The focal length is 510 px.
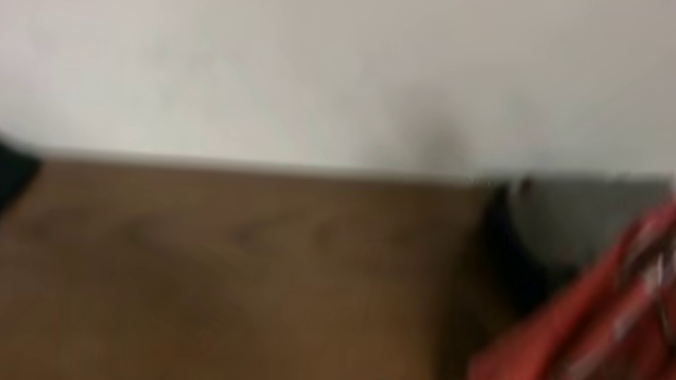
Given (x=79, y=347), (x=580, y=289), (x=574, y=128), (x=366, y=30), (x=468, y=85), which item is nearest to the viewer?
(x=580, y=289)

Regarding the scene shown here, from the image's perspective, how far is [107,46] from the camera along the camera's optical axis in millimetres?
483

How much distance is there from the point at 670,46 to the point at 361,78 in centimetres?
39.9

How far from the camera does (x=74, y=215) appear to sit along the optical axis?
51.8 cm

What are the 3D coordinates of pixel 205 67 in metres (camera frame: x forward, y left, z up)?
(0.521, 0.131, 0.121)

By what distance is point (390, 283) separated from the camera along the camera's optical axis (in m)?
0.587

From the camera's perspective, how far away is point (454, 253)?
2.141ft

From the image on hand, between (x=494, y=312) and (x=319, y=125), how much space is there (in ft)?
1.012

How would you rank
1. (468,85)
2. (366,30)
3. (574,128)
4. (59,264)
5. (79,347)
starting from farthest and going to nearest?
(574,128) > (468,85) > (366,30) > (59,264) > (79,347)

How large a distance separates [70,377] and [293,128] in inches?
13.46

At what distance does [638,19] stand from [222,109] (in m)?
0.486

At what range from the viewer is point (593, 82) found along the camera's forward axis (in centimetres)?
65.7

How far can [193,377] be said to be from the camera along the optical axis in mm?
446

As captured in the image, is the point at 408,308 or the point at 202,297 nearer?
the point at 202,297

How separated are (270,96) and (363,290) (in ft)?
0.775

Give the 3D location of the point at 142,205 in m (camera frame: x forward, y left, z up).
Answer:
(0.551, 0.207, -0.017)

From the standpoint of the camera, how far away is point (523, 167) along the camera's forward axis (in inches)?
30.40

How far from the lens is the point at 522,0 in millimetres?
537

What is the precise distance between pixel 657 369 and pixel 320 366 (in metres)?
0.308

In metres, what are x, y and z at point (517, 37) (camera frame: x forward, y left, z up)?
(0.575, -0.201, 0.170)

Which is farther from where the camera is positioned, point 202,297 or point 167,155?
point 167,155

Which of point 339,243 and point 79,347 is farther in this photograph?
point 339,243

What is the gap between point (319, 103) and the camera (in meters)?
0.588
